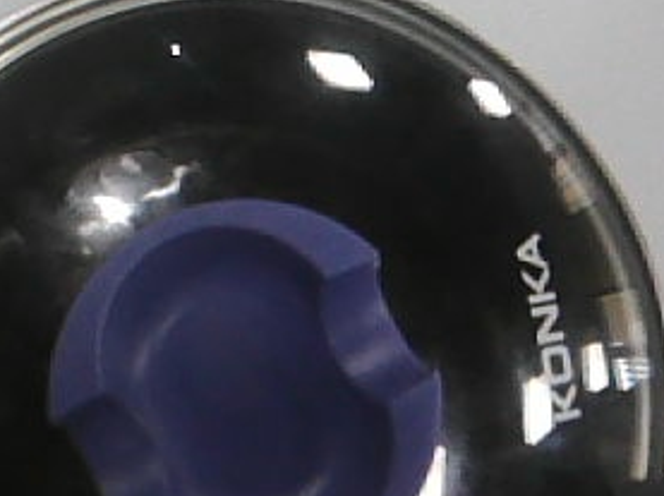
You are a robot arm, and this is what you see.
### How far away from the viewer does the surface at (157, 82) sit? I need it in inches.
It's about 9.0 inches away.

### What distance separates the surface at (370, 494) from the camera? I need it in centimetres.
Somewhere near 17.8 centimetres.

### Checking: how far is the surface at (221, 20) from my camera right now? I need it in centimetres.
That's 23.3 centimetres.

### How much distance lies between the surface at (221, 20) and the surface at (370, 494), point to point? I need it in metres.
I get 0.103 metres.

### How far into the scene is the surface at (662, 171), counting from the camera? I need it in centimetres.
33.1 centimetres, roughly.

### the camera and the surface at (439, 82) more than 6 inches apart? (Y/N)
Y

